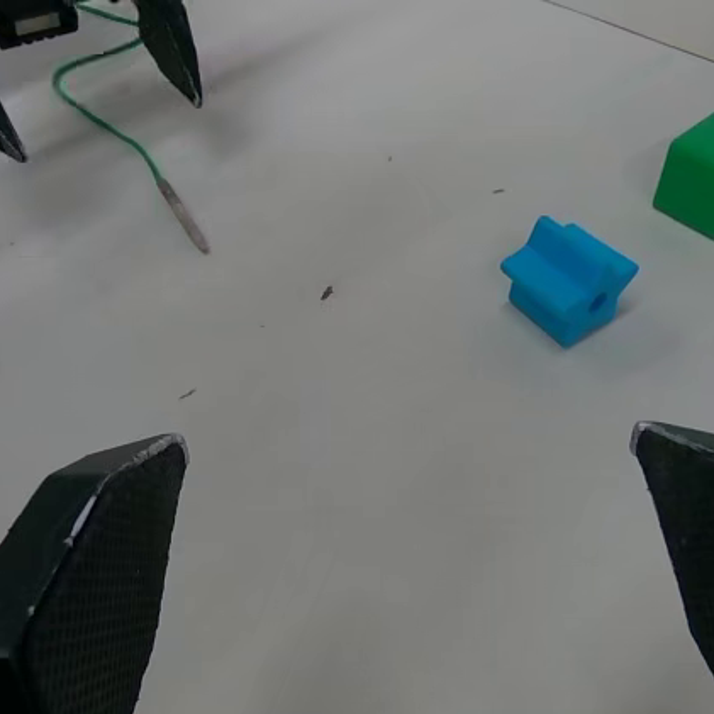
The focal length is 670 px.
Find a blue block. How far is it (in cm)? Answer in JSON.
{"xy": [572, 278], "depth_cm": 20.5}
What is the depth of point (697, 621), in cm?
8.6
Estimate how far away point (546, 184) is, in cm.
27.2
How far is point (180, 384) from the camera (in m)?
0.222
